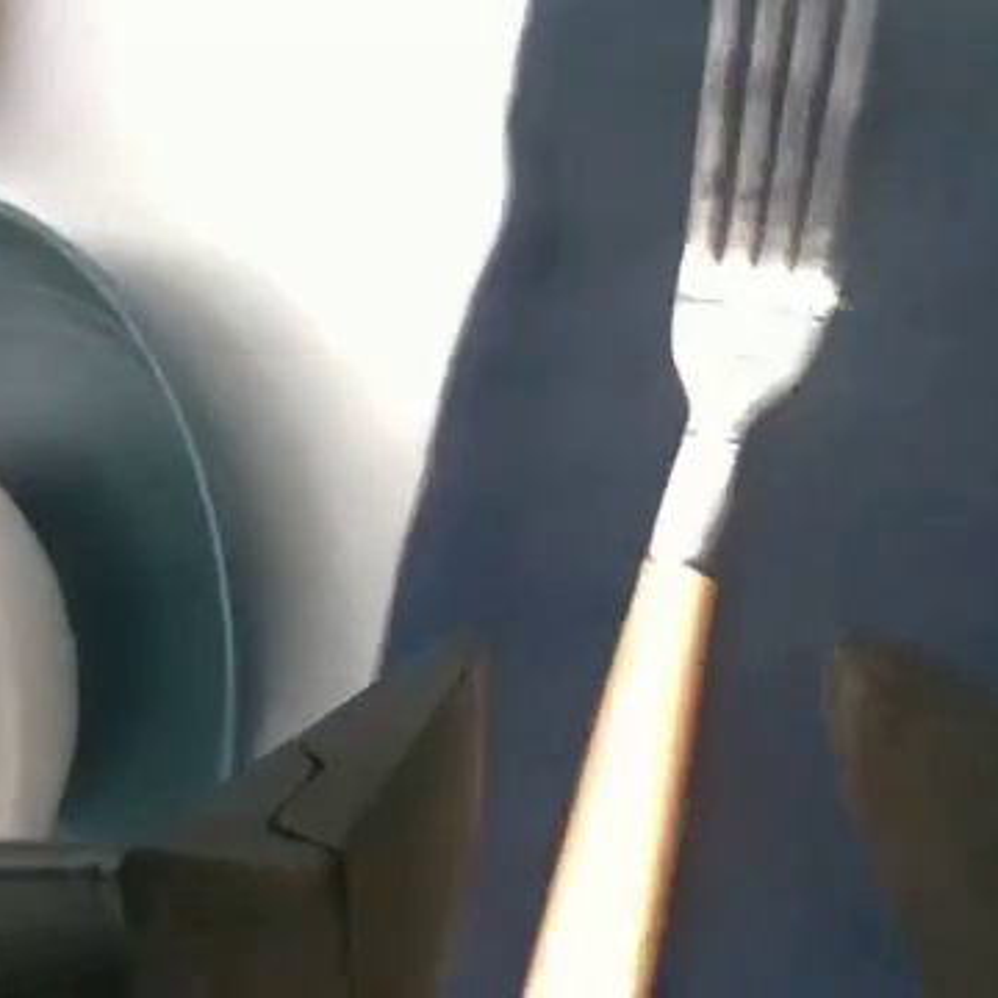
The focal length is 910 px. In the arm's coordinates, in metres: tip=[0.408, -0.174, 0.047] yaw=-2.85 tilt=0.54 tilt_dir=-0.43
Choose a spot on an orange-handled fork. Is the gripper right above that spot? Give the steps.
Orange-handled fork: pixel (686, 528)
Where the gripper would land: (749, 612)
Error right in the picture ≈ -0.010 m
Error up in the picture ≈ 0.015 m
Picture right, in the arm's axes = (cos(yaw), sin(yaw)) = (cos(-2.85), sin(-2.85)) = (-0.958, -0.287)
Picture up, in the arm's axes = (-sin(yaw), cos(yaw)) = (0.287, -0.958)
Move = error right · picture right + error up · picture up = -0.010 · (-0.958, -0.287) + 0.015 · (0.287, -0.958) = (0.014, -0.011) m
Goal = tip + move = (0.408, -0.174) + (0.014, -0.011) = (0.422, -0.185) m
Length of the move = √(0.014² + (-0.011)²) = 0.018 m
Lined up (within 0.02 m)? 0.018 < 0.02, so yes
